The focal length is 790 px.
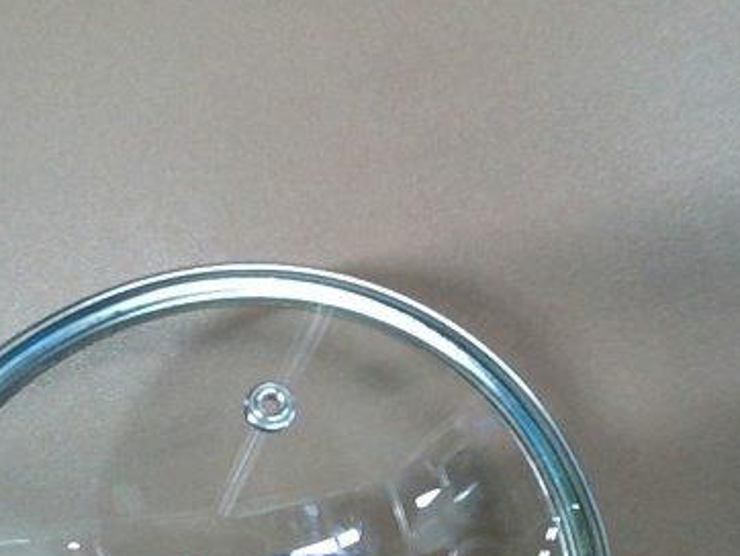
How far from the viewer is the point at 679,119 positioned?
0.232m

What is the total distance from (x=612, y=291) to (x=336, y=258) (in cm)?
8.1

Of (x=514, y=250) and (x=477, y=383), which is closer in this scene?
(x=477, y=383)

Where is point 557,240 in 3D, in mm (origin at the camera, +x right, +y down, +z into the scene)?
(54, -11, 232)

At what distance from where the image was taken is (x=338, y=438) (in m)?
0.219

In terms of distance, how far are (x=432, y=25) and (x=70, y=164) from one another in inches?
4.43

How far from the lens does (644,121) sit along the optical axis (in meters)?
0.233

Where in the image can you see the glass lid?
(232,479)

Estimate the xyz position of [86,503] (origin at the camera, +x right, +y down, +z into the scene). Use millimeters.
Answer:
(-81, 65, 222)

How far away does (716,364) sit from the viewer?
0.229 metres

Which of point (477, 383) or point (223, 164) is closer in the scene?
point (477, 383)

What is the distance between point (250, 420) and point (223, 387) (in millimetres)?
12

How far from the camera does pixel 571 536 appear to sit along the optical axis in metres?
0.184

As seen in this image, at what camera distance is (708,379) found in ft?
0.751

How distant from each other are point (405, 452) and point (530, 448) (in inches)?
1.65

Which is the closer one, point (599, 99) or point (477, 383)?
point (477, 383)

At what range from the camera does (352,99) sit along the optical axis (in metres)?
0.235

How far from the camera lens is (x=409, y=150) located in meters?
0.234
